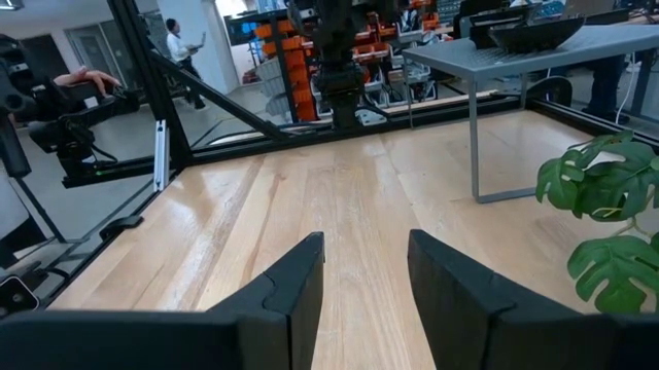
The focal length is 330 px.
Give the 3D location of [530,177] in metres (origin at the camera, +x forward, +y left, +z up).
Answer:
(0.421, -0.254, 0.013)

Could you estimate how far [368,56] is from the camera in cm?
210.5

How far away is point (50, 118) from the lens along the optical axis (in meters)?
0.642

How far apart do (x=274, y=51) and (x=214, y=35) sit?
2241 mm

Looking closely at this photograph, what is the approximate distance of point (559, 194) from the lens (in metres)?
0.265

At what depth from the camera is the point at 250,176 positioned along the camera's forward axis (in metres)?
0.596

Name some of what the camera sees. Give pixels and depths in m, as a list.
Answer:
- plates [530,37]: 0.342 m
- shelf [484,62]: 0.356 m

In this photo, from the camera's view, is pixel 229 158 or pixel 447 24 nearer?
pixel 229 158

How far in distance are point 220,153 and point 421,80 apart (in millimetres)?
1922

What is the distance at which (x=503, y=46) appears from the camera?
37.3cm

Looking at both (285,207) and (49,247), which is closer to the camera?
(285,207)

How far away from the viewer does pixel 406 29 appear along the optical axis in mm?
2033

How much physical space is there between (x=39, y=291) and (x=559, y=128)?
76.3cm

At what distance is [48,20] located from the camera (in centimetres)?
380.5

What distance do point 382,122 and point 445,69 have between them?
0.273 meters

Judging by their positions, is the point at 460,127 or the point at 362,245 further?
the point at 460,127

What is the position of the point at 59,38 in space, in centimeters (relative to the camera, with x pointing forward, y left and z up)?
(385.6, 317.4, 174.0)

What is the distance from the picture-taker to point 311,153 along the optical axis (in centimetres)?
64.6
